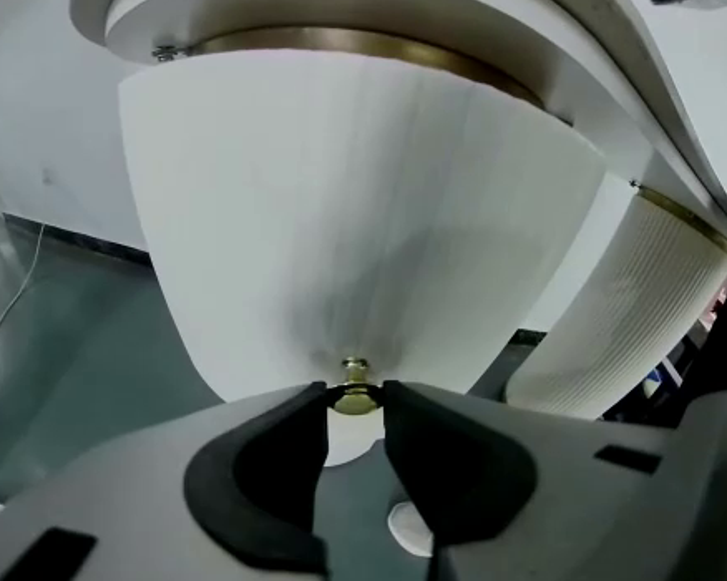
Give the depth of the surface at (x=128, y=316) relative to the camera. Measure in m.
0.705 m
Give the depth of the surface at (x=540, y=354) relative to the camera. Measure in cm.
68.8 cm
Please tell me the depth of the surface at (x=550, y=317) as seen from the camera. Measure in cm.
75.0 cm
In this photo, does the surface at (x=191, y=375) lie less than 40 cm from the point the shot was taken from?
no
